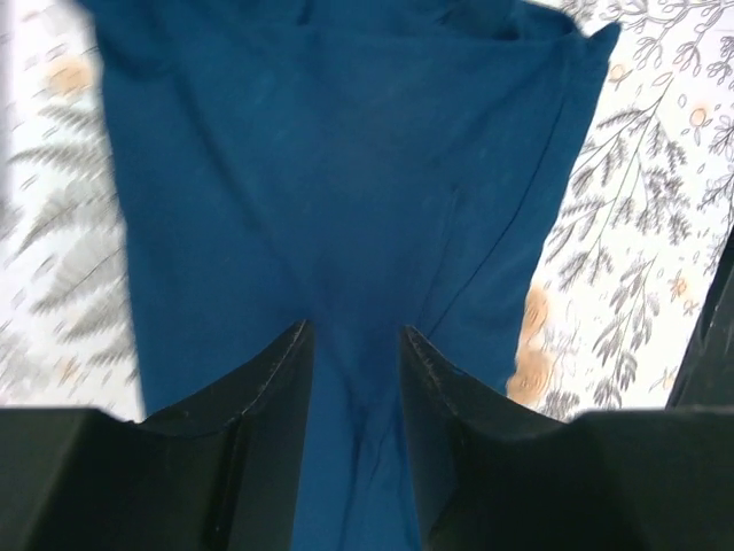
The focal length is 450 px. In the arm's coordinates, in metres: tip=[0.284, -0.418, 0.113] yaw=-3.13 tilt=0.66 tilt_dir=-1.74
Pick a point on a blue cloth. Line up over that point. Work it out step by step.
Blue cloth: at (350, 165)
Going straight down, the gripper lands at: (334, 280)
Gap right in the image ≈ 0.008 m
Gap up in the image ≈ 0.055 m
Image right, in the arm's axes = (cos(yaw), sin(yaw)) = (cos(-3.13), sin(-3.13)) = (-1.000, -0.012)
Image up, in the arm's axes = (-sin(yaw), cos(yaw)) = (0.012, -1.000)
Move = gap right · image right + gap up · image up = 0.008 · (-1.000, -0.012) + 0.055 · (0.012, -1.000) = (-0.007, -0.055) m
New position = tip + move = (0.284, -0.418) + (-0.007, -0.055) = (0.277, -0.473) m
Length of the move = √((-0.007)² + (-0.055)²) = 0.055 m
Already lined up (within 0.02 m)? 0.055 ≥ 0.02, so no
